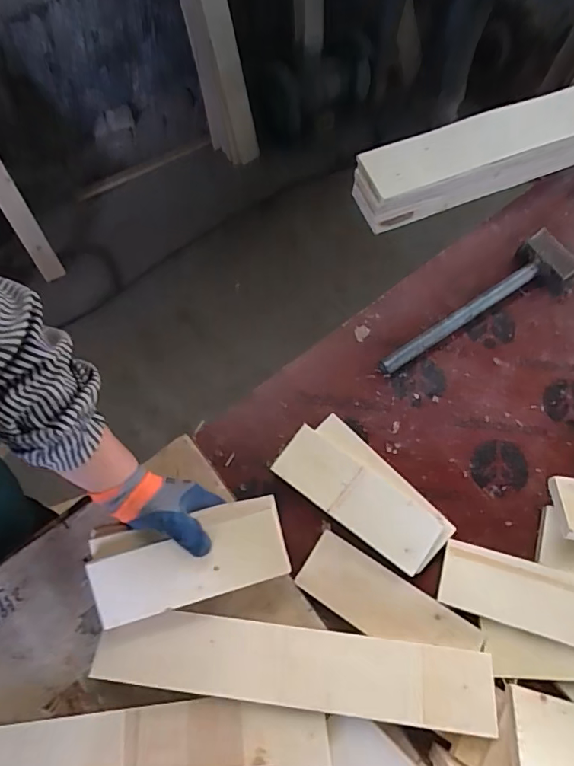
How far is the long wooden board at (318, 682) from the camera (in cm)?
49.7
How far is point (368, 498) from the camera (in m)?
0.558
